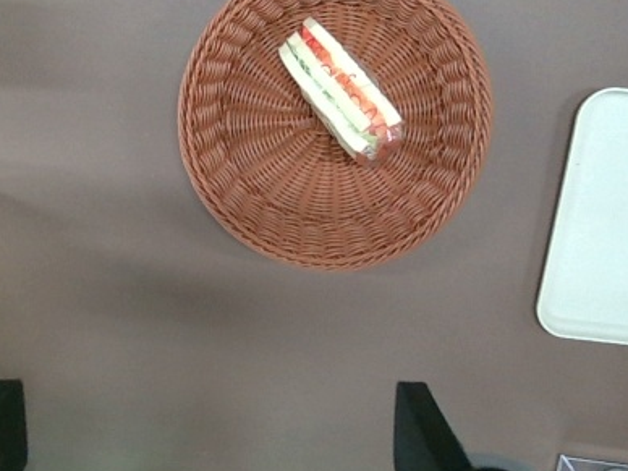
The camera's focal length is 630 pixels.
the spot at (31,206) camera distance - 65.6 centimeters
depth at the spot at (167,326) - 69.7 centimeters
the spot at (332,394) vs the spot at (177,44) nearer camera - The spot at (177,44)
